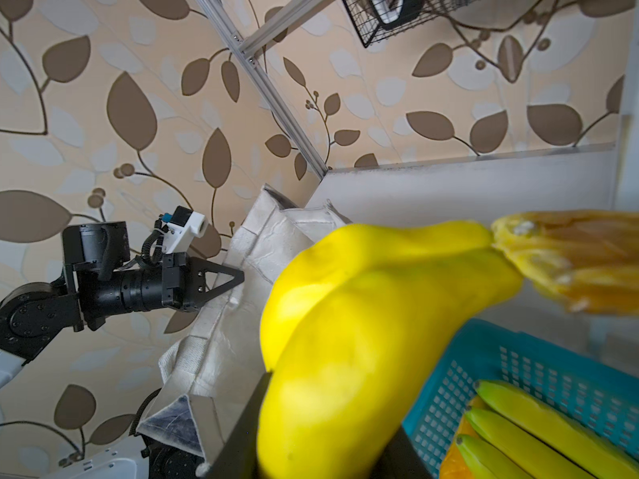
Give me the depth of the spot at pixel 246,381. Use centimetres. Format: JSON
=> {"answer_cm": 36.7}
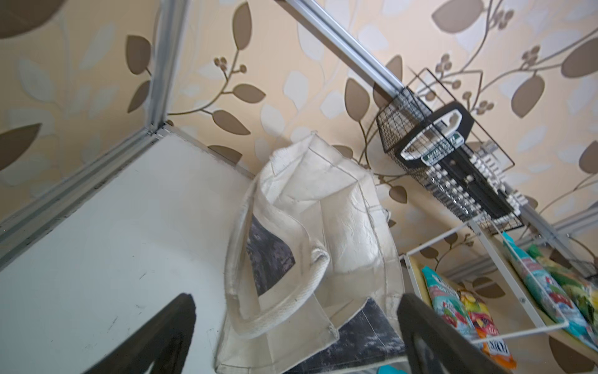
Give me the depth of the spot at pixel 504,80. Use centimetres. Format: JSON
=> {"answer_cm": 45.9}
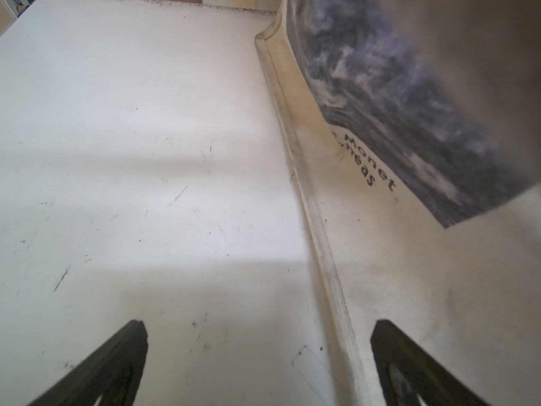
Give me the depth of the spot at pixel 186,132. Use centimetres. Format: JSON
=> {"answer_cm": 19.4}
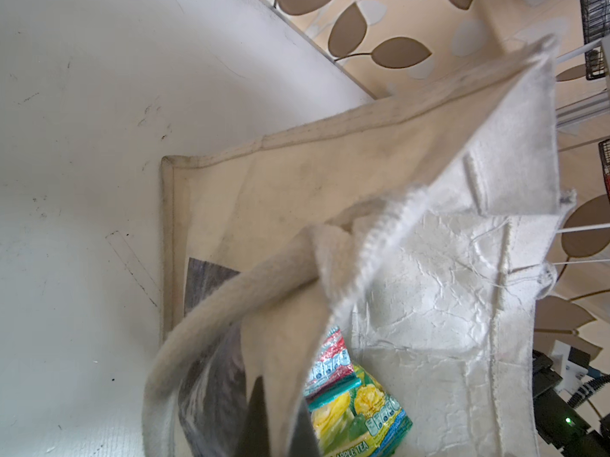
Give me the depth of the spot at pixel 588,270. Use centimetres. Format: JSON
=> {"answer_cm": 69.0}
